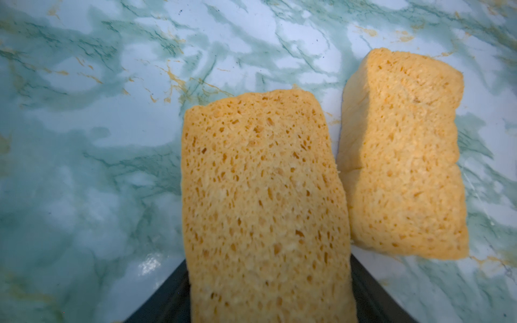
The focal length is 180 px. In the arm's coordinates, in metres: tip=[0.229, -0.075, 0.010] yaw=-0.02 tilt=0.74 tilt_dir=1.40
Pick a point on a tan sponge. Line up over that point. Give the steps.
Tan sponge: pixel (262, 201)
Where the gripper would land: (266, 250)
Offset right in the image ≈ -0.006 m
Offset up in the image ≈ 0.025 m
Image right, in the arm's axes = (cos(yaw), sin(yaw)) = (cos(-0.02), sin(-0.02)) = (1.000, -0.020)
Image up, in the arm's axes = (-sin(yaw), cos(yaw)) = (0.020, 1.000)
Move = offset right × image right + offset up × image up = -0.006 × (1.000, -0.020) + 0.025 × (0.020, 1.000) = (-0.005, 0.025) m
Goal = tip + move = (0.229, -0.075) + (-0.005, 0.025) = (0.224, -0.050) m
Length of the move = √((-0.005)² + 0.025²) = 0.025 m
Already lined up (within 0.02 m)? 0.025 ≥ 0.02, so no
